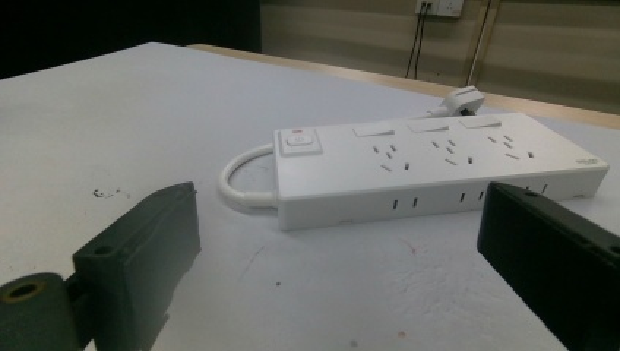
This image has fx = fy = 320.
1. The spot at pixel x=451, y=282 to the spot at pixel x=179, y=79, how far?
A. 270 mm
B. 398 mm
B
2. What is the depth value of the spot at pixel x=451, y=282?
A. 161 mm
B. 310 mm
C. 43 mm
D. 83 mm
A
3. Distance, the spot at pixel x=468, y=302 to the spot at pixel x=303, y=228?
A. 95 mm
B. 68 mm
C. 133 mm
A
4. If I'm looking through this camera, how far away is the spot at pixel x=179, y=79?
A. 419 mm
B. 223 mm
A
